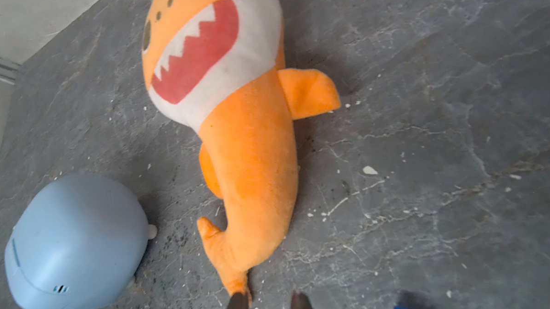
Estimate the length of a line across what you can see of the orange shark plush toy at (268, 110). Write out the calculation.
Physical span ≈ 9.5 cm
Opposite edges: (199, 136), (335, 87)
Span in pixels = sqrt((335 - 199)^2 + (136 - 87)^2) = 145 px
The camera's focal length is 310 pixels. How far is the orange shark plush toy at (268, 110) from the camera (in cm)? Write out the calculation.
Distance from the camera = focal length * physical span / span in pixels = 310 * 9.5 / 145 = 20.3 cm
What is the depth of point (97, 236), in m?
0.240
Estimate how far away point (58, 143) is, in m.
0.470
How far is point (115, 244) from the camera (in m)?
0.252
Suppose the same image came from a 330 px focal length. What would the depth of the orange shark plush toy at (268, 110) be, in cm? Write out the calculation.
Distance from the camera = focal length * physical span / span in pixels = 330 * 9.5 / 145 = 21.6 cm
